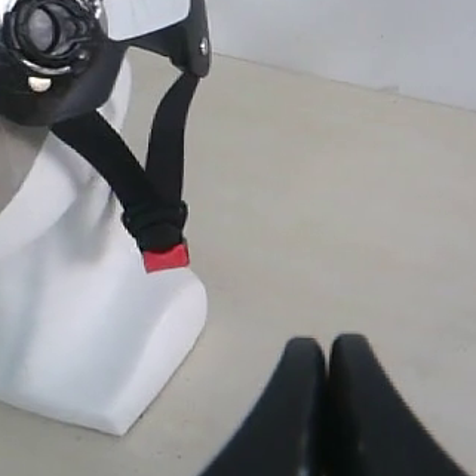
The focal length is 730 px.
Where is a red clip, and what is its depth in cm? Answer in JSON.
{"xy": [166, 258], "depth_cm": 38.6}
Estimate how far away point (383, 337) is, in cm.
55.8
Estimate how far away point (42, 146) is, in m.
0.342
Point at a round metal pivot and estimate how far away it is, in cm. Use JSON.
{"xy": [40, 24], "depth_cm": 28.3}
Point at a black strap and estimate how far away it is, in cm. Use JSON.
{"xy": [163, 157], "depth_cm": 37.4}
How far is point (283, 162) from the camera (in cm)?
73.0
